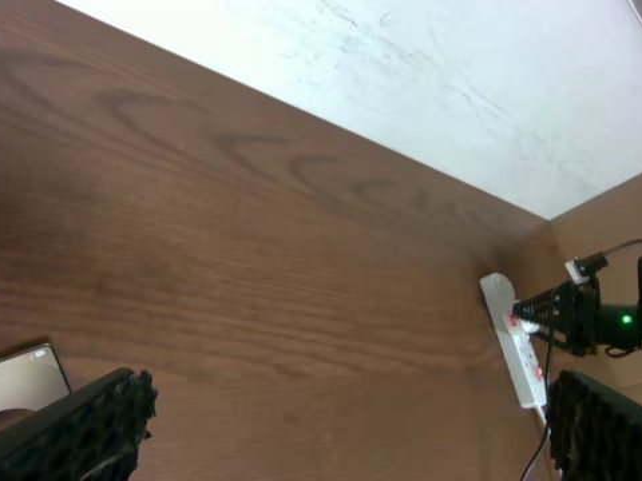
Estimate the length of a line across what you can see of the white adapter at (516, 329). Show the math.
Real size ≈ 20.3 cm
Opposite edges: (498, 274), (542, 405)
Apparent size = sqrt((542 - 498)^2 + (405 - 274)^2) = 138 px
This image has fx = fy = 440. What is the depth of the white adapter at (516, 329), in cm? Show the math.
Depth = focal length * real size / apparent size = 440 * 20.3 / 138 = 64.7 cm
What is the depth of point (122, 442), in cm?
8.9
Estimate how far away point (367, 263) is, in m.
0.54
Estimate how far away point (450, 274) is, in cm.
66.6
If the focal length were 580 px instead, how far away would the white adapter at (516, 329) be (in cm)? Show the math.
Depth = focal length * real size / apparent size = 580 * 20.3 / 138 = 85.3 cm
